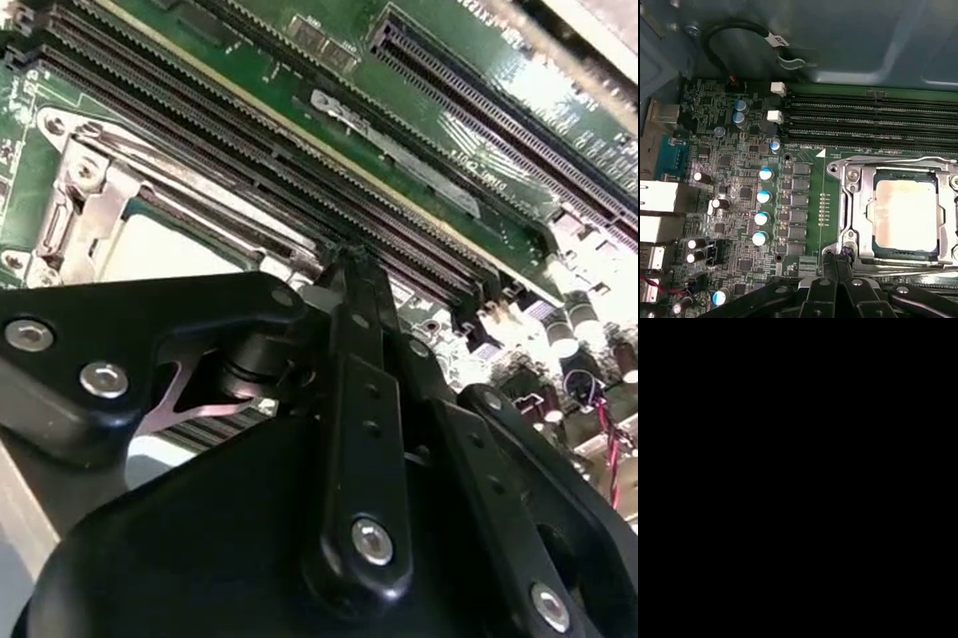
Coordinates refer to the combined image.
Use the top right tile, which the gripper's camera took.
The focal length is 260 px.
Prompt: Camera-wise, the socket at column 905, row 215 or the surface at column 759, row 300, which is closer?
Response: The surface at column 759, row 300

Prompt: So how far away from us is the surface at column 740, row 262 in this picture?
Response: 170 mm

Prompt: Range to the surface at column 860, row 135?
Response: 183 mm

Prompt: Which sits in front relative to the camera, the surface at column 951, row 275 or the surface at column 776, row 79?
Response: The surface at column 951, row 275

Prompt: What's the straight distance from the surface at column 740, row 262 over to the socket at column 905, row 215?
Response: 110 mm

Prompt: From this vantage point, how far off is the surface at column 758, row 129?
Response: 190 mm

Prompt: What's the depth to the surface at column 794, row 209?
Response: 171 mm

